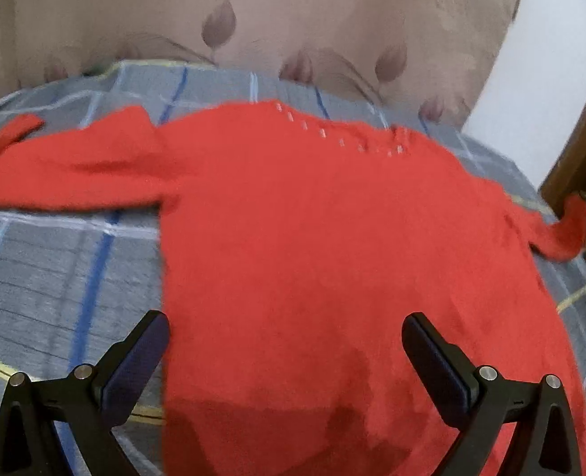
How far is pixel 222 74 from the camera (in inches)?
13.94

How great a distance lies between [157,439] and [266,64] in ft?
1.57

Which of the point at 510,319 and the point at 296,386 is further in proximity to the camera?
the point at 510,319

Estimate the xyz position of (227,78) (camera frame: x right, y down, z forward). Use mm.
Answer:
(-96, -237, 351)

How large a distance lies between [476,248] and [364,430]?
0.21m

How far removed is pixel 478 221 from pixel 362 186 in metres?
0.14

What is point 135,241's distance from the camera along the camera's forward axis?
15.1cm

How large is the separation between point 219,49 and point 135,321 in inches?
16.43

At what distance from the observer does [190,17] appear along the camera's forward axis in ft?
0.98

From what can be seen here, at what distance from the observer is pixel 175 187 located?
169 millimetres

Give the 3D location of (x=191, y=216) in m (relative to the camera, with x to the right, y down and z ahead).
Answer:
(-0.063, -0.013, 0.161)

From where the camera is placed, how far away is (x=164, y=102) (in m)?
0.28

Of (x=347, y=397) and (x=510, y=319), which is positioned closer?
(x=347, y=397)

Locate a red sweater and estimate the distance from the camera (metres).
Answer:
[329, 251], 0.176 metres

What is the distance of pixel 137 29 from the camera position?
0.943ft

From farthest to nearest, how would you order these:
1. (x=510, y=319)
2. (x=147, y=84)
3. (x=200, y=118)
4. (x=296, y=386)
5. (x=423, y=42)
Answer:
(x=423, y=42)
(x=147, y=84)
(x=200, y=118)
(x=510, y=319)
(x=296, y=386)

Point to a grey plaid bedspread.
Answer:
[24, 278]

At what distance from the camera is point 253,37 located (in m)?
0.35

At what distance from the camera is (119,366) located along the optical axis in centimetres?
6.5
